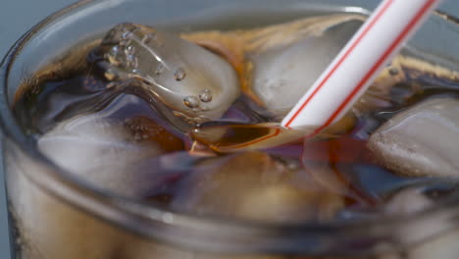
depth from camera for the ice cube seen at (256, 191)
=> I'd estimate 160 millimeters.
